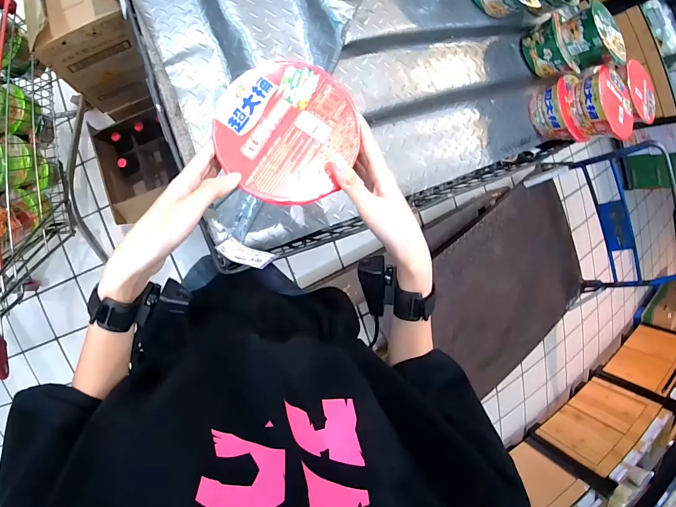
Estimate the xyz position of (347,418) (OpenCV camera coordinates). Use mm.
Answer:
(12, 127, 278)

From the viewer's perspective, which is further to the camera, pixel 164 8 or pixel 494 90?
pixel 494 90

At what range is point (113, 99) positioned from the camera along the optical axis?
956 millimetres

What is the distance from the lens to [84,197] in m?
1.26

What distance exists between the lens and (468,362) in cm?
159.6

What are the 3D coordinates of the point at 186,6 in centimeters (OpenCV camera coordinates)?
(-24.1, -42.9, 51.9)

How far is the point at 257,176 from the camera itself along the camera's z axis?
14.06 inches

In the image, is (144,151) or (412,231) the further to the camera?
(144,151)

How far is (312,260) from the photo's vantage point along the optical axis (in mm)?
1561

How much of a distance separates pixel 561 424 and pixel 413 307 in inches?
89.40

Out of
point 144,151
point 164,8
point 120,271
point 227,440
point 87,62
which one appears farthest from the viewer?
point 144,151

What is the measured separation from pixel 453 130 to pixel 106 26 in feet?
2.38

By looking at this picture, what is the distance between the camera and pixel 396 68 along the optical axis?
0.59 m

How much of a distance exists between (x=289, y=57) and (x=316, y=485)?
565 millimetres

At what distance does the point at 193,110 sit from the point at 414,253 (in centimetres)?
40.4

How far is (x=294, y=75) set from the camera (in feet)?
1.18

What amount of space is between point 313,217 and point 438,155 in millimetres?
272

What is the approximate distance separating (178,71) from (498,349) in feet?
5.40

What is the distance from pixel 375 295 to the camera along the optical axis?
435 mm

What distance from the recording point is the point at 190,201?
293mm

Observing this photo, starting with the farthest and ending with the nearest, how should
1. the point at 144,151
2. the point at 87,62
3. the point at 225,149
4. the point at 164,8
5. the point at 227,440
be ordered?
the point at 144,151, the point at 87,62, the point at 164,8, the point at 225,149, the point at 227,440

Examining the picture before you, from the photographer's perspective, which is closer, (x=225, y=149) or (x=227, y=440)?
(x=227, y=440)

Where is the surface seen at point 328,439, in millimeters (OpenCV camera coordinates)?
(-2, 135, 256)
